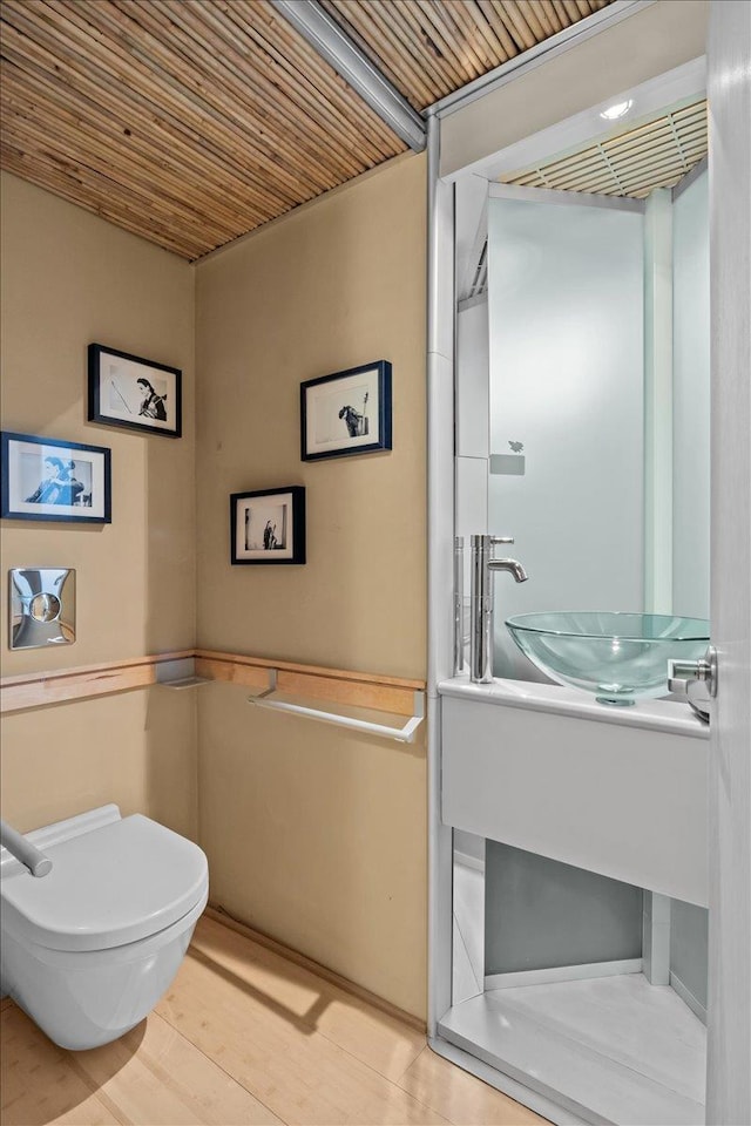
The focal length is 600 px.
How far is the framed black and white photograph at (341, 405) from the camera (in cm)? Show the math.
Endpoints: (346, 370), (346, 457)
True span ≈ 23.3 cm
Span in pixels = 457 - 370 = 87 px
Depth = focal length · true span / span in pixels = 600 · 23.3 / 87 = 160.7 cm
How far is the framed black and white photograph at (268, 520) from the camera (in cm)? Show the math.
Endpoints: (268, 489), (268, 565)
True span ≈ 22.7 cm
Span in pixels = 565 - 489 = 76 px
Depth = focal length · true span / span in pixels = 600 · 22.7 / 76 = 179.2 cm
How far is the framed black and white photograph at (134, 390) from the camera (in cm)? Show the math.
Endpoints: (87, 391), (182, 392)
True span ≈ 28.7 cm
Span in pixels = √((182 - 87)² + (392 - 391)²) = 95 px
Depth = focal length · true span / span in pixels = 600 · 28.7 / 95 = 181.3 cm
